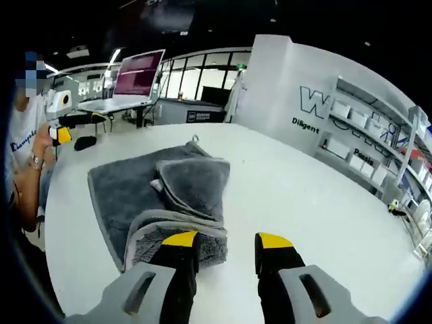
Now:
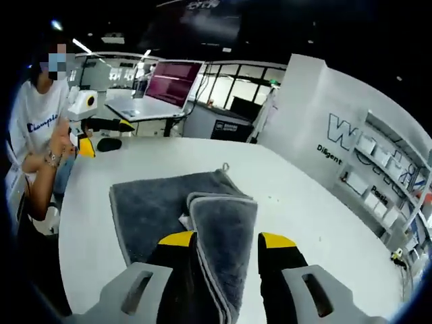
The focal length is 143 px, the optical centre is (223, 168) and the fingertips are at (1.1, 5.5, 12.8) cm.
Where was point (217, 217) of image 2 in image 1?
[186, 174]
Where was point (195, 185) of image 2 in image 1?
[166, 157]
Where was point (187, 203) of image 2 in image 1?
[157, 168]
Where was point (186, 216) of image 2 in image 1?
[157, 179]
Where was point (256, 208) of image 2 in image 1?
[228, 166]
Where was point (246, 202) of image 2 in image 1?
[216, 161]
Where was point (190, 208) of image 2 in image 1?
[160, 170]
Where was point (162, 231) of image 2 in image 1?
[135, 198]
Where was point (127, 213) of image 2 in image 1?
[101, 188]
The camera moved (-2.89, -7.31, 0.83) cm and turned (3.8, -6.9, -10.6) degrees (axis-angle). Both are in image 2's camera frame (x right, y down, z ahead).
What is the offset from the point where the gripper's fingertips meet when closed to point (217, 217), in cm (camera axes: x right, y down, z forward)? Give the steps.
Match in image 1: (186, 174)
Lens distortion: small
Corrected for the turn = (186, 174) rotated by (-3.8, 6.9, 10.6) degrees = (202, 178)
Shift in y = 178 - 217 = -39 px
Pixels from centre = 178 - 168 = 10 px
Depth = (focal length * move down - pixels from centre * move ahead) / shift = (143 * (-7.31) - 10 * 0.83) / (-39) = (-1045.33 - 8.3) / (-39) = -1053.63 / (-39) = 27.0 cm
Right of the camera: about -1.3 cm
Down from the camera: about 9.6 cm
Offset = (right, down, depth) - fingertips = (-1.3, 9.6, 27.0) - (1.1, 5.5, 12.8) = (-2.4, 4.1, 14.2) cm
Would closing now pinch that exact spot? no
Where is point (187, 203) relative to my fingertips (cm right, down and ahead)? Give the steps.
Match in image 1: (157, 168)
Lens distortion: too large to triangulate
Estimated depth: about 28.4 cm
Right of the camera: about -7.5 cm
Down from the camera: about 7.3 cm
Offset = (right, down, depth) - fingertips = (-7.5, 7.3, 28.4) - (1.1, 5.5, 12.8) = (-8.6, 1.8, 15.6) cm
Would closing now pinch that exact spot? no
